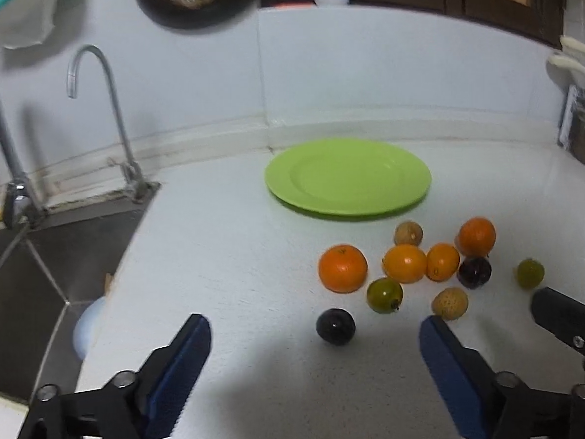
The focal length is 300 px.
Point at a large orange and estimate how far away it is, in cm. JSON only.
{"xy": [342, 266], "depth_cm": 23.7}
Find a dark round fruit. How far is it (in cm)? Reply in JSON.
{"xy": [336, 328], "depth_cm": 20.1}
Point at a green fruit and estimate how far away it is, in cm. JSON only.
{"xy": [385, 292], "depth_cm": 22.2}
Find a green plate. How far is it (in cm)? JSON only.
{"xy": [333, 176], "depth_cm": 41.0}
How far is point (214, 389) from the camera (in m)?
0.18
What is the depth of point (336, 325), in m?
0.20
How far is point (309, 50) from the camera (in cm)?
42.9
